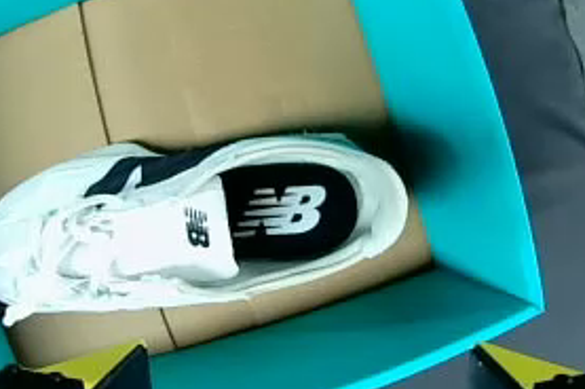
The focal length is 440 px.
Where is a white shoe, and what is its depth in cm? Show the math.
Position in the image: (125, 227)
Endpoints: (182, 152), (198, 304)
Size in the image = √((198 - 182)² + (304 - 152)²) = 153 px
Real size ≈ 8.3 cm
Distance from the camera = focal length · real size / size in the image = 440 · 8.3 / 153 = 23.9 cm
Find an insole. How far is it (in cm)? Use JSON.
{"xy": [290, 208], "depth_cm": 27.8}
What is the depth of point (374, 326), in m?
0.256
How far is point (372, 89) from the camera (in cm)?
33.0
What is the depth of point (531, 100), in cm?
35.7
